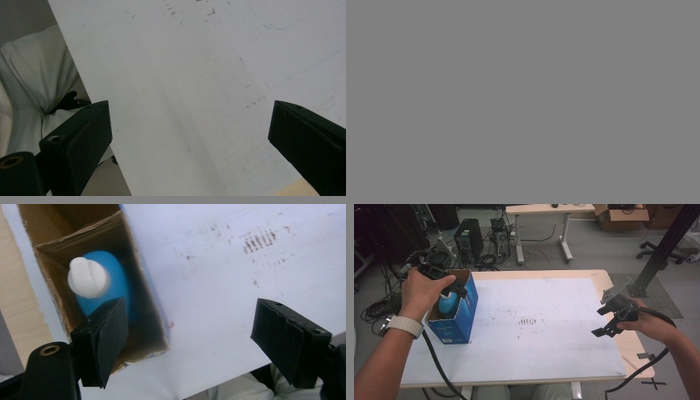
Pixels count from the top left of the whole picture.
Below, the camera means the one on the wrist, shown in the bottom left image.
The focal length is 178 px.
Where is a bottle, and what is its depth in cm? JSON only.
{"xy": [99, 284], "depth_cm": 15.2}
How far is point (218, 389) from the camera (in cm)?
48.5
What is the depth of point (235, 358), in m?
0.35
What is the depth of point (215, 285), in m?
0.35
